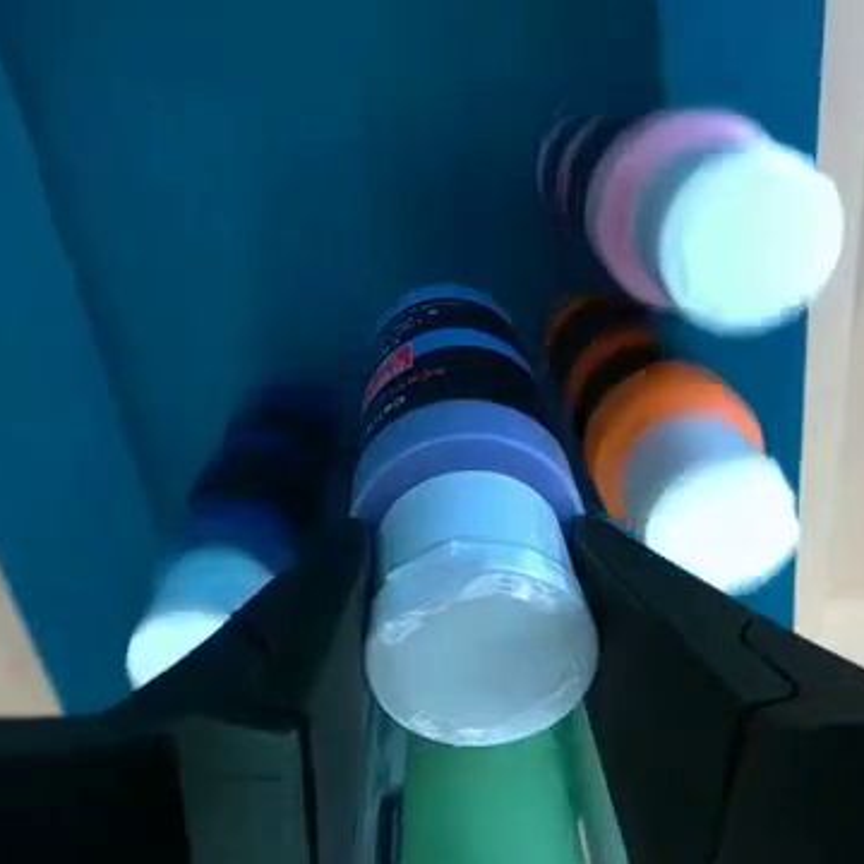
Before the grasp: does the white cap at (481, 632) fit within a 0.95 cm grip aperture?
no

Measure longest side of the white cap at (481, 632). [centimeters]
I'd put the white cap at (481, 632) at 3 cm.

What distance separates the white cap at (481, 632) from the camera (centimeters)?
Around 9 cm.

